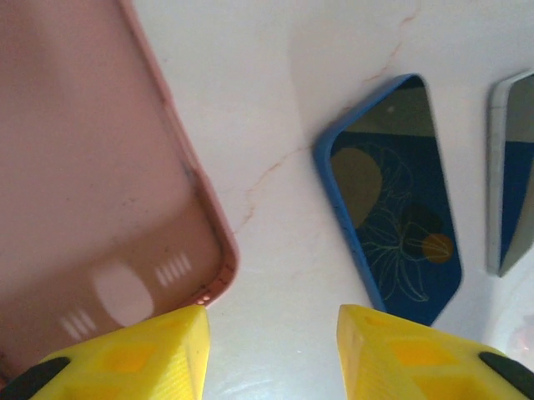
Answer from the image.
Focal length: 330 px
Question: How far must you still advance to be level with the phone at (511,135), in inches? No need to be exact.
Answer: 6 inches

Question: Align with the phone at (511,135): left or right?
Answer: Right

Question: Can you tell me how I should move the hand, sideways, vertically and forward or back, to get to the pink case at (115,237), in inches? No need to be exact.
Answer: Left 2 inches, up 1 inch and forward 1 inch

